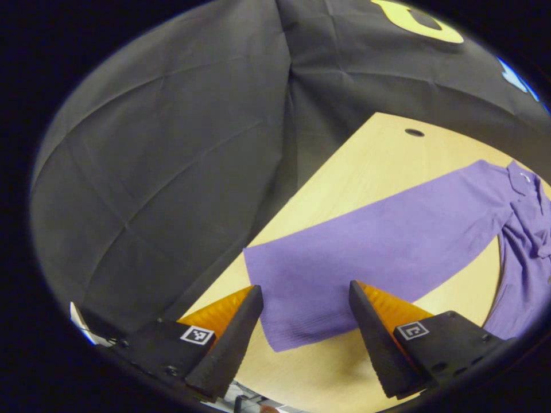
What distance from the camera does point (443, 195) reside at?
0.621 feet

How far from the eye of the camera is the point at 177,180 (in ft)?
1.813

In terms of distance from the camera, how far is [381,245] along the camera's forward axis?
168 mm

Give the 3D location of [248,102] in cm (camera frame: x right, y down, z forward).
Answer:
(-12.8, -48.0, 63.4)

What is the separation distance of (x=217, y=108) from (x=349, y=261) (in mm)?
673

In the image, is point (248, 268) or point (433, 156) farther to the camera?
point (433, 156)

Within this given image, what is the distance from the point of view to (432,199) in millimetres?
191

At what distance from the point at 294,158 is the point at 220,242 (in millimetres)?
642

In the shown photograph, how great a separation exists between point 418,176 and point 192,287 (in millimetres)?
915

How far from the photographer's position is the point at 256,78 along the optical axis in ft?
1.959

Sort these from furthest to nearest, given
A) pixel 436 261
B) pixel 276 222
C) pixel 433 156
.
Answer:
pixel 433 156
pixel 276 222
pixel 436 261

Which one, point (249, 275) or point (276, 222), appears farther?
point (276, 222)

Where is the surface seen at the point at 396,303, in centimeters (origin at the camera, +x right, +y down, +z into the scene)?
(7.6, 7.3, 8.4)

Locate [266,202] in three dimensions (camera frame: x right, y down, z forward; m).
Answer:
(-0.046, -0.022, 0.941)

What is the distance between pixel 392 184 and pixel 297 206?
0.150 meters

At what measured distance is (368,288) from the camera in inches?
4.51

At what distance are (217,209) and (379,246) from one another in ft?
2.139

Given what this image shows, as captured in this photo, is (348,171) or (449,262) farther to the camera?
(348,171)

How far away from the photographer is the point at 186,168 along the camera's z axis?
0.565m

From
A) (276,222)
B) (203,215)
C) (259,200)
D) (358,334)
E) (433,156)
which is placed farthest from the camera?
(259,200)

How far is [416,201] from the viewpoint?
197 millimetres

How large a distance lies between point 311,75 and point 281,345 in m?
0.990

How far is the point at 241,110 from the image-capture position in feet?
2.073
